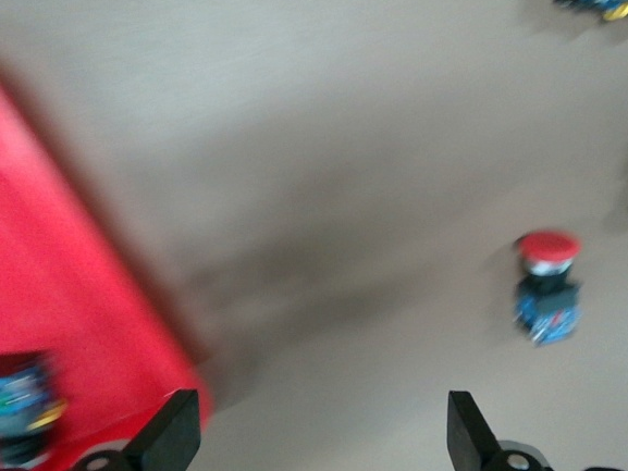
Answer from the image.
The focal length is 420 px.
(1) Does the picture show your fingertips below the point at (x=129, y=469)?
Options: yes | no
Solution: no
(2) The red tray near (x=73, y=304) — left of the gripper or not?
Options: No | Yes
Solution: Yes
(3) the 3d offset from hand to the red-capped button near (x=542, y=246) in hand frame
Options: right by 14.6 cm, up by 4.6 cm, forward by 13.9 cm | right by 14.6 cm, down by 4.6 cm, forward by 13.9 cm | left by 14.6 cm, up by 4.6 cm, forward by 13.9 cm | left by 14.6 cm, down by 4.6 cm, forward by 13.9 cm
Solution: right by 14.6 cm, up by 4.6 cm, forward by 13.9 cm
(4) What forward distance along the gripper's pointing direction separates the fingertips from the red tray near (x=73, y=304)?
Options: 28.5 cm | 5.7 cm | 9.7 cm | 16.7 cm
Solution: 9.7 cm
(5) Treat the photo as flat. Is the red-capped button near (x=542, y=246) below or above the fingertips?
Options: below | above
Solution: above
